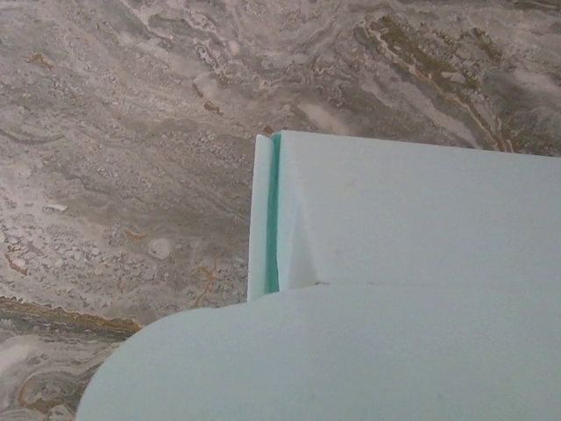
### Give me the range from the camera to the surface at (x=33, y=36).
7.6 inches

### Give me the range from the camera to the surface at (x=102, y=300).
6.1 inches

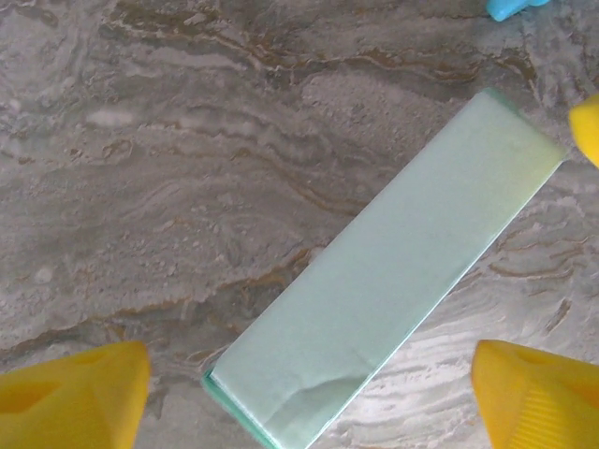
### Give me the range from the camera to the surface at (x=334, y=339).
4.8 inches

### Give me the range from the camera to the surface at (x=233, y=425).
8.4 inches

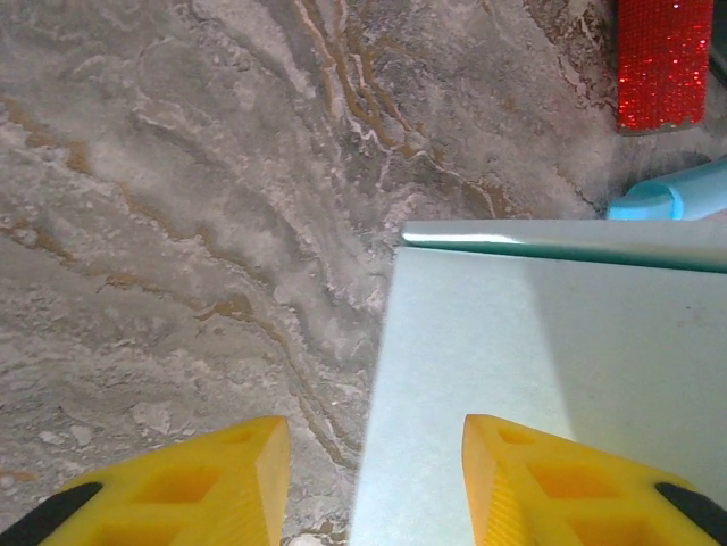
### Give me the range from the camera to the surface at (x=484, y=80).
6.9 inches

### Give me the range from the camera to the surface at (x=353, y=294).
5.8 inches

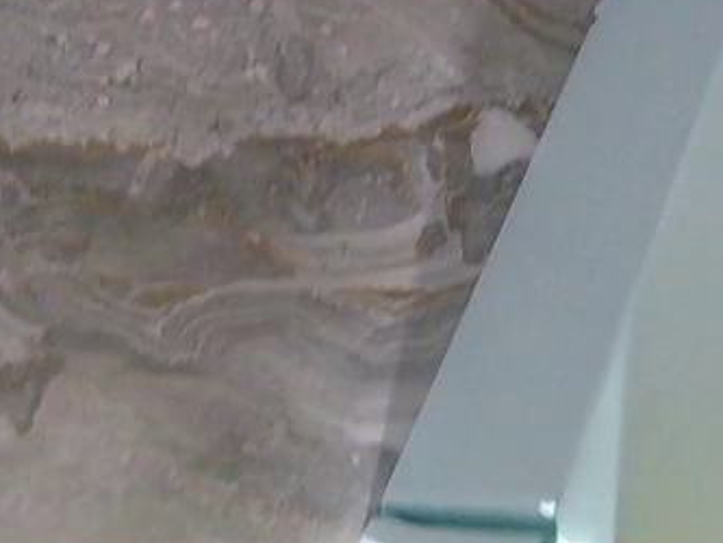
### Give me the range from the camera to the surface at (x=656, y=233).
4.3 inches

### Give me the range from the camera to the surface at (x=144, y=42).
8.2 inches

